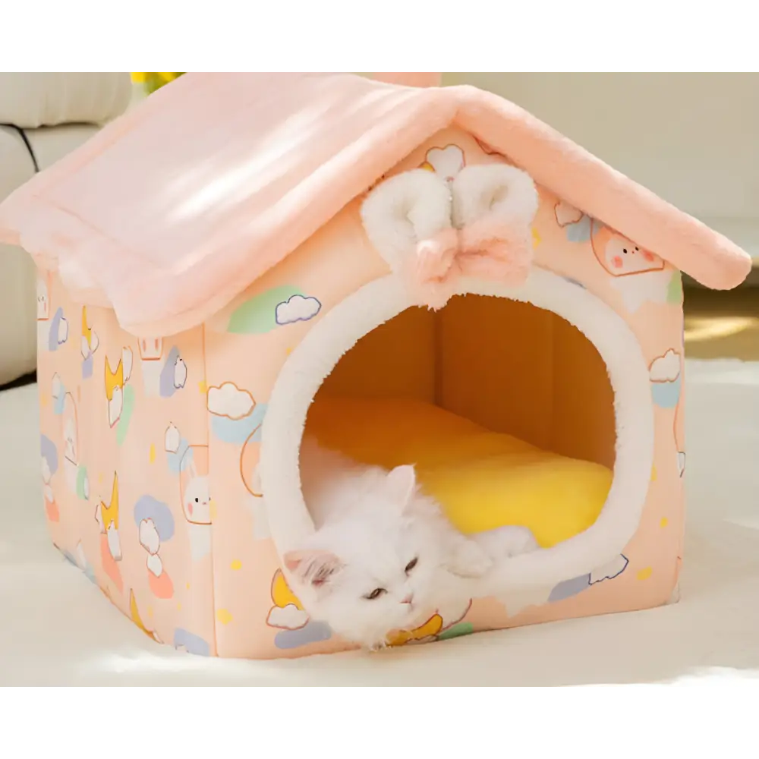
**Estimate depth: point x=203, y=373.
A) 0.6 metres B) 1.3 metres**
B) 1.3 metres

**Depth to the white kitten @ x=379, y=550, please.
A) 0.6 metres B) 1.3 metres**
B) 1.3 metres

**Next, the distance between the yellow cushion @ x=468, y=465 and point x=573, y=281.
A) 0.4 metres B) 0.2 metres C) 0.1 metres**
B) 0.2 metres

**How far off is the yellow cushion @ x=468, y=465 from whoever took this picture?
A) 0.9 metres B) 1.6 metres**
B) 1.6 metres

**How far is the white plush bow @ x=454, y=228 from where the picture was taken?
A) 0.3 metres B) 0.8 metres C) 0.4 metres D) 1.4 metres**
D) 1.4 metres

